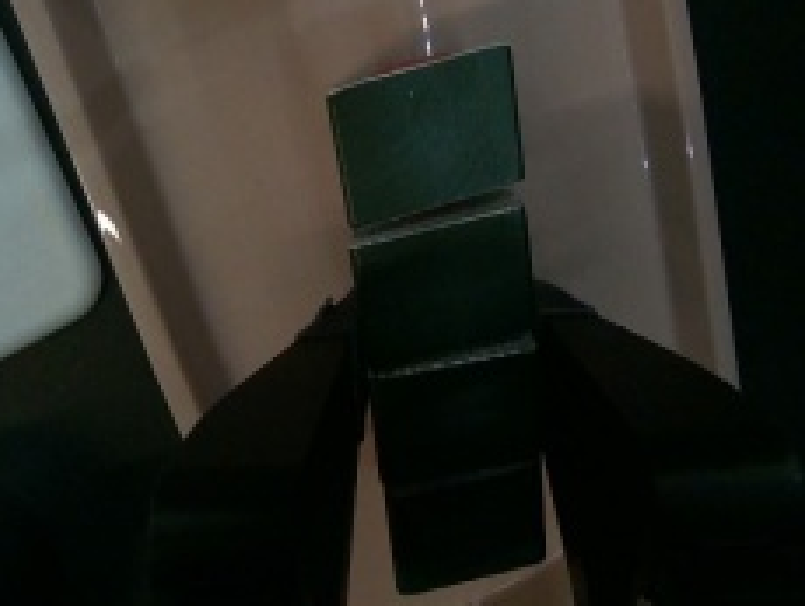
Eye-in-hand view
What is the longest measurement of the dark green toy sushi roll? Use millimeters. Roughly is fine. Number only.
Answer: 36
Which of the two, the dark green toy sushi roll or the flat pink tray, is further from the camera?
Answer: flat pink tray
